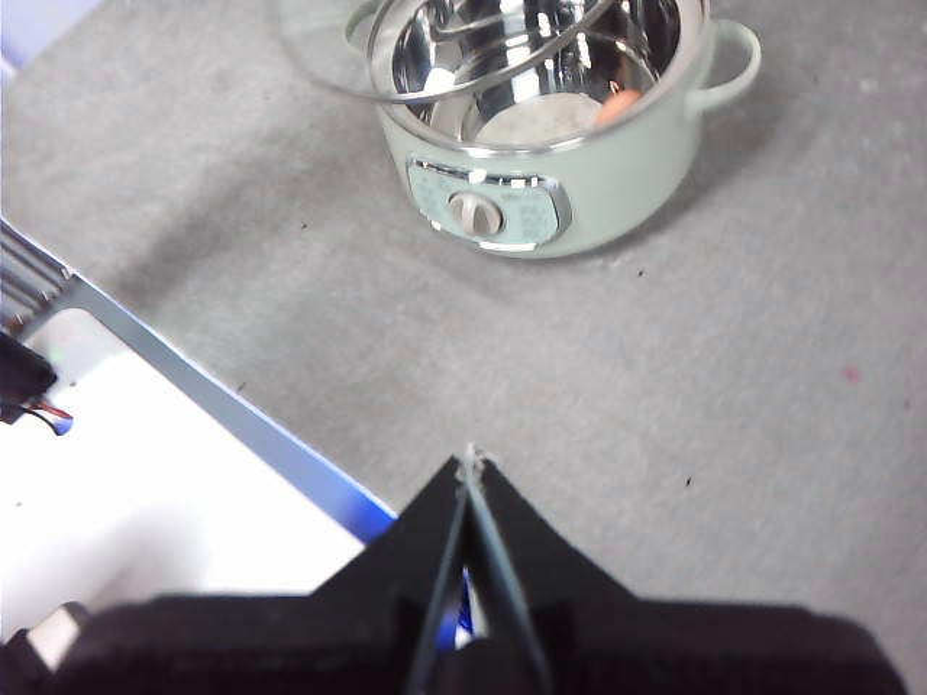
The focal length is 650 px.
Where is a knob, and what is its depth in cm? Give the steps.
Location: (478, 216)
Endpoints: (454, 194), (494, 233)
Span in pixels = √((494 - 454)² + (233 - 194)²) = 56 px
True span ≈ 3.9 cm
Depth = focal length · true span / span in pixels = 650 · 3.9 / 56 = 45.3 cm
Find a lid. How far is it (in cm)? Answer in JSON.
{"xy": [400, 51], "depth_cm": 48.0}
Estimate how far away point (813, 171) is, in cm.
50.5
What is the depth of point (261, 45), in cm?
70.2
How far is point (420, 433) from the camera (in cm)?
47.5
